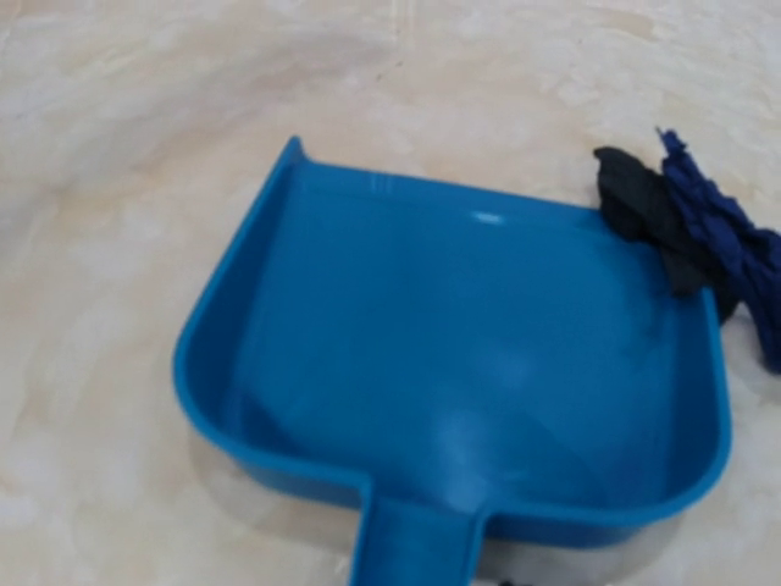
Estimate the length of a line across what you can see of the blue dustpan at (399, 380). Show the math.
Physical size: about 11.4 cm
Edges: (184, 328), (728, 460)
Apparent size = sqrt((728 - 184)^2 + (460 - 328)^2) = 560 px
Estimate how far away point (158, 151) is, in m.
0.206
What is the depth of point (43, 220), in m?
0.185
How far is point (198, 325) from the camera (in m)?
0.132
